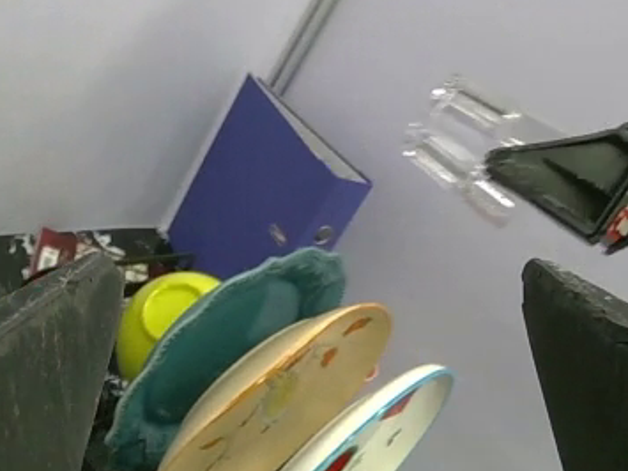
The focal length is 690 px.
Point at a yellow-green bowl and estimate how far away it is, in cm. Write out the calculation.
Pixel: (167, 294)
Edges: (117, 355), (192, 272)
Size in the image = √((192 - 117)² + (355 - 272)²) = 112 px
Real size ≈ 8.4 cm
Distance from the camera = focal length · real size / size in the image = 690 · 8.4 / 112 = 51.8 cm
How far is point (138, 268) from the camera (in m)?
1.017
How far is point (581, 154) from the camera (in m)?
0.425
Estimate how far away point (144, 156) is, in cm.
102.4
